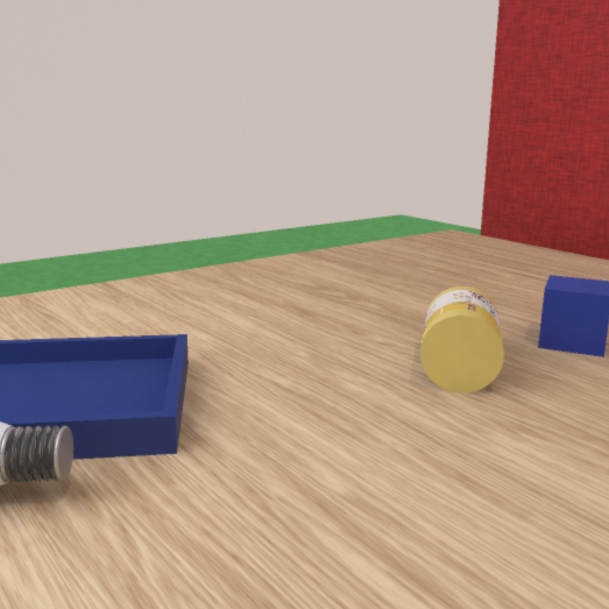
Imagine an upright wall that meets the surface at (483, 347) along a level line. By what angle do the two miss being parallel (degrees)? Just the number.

0

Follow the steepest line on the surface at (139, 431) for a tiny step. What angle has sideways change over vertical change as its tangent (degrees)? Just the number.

0

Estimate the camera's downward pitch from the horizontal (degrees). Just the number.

17

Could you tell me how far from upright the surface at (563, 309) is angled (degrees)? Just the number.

0

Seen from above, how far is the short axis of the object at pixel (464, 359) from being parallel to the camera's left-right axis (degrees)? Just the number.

13

